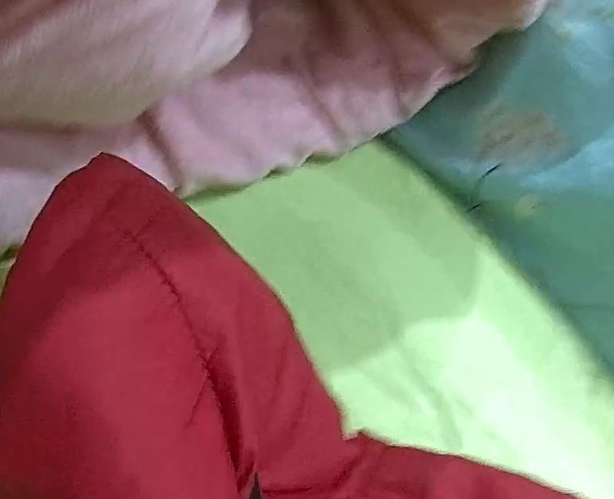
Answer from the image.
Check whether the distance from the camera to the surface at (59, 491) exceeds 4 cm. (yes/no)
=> yes
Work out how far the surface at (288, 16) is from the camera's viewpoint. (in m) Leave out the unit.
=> 0.265
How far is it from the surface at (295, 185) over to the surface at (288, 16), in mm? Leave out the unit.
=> 112
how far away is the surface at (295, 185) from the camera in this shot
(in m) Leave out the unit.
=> 0.323
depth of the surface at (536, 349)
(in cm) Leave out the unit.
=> 32.5
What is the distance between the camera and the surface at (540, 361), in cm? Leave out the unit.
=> 32.0
